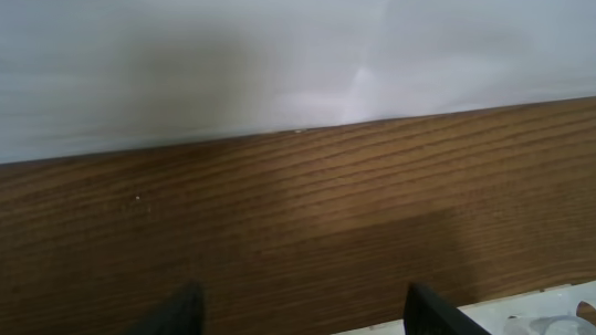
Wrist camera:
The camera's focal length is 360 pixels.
the surface at <44, 8> → the surface at <542, 100> length: 34.3 cm.
real distance the surface at <373, 147> to the surface at <399, 200>: 4.5 cm.
the surface at <243, 12> observed depth: 17.2 cm.
spatial distance the surface at <395, 31> to the surface at <243, 12>: 8.6 cm.
depth reading for the surface at <44, 8>: 15.2 cm.
distance camera to the surface at <373, 147>: 26.7 cm.
the surface at <395, 31> distance from viewpoint: 20.1 cm.
the surface at <542, 100> depth (from camera): 29.6 cm.
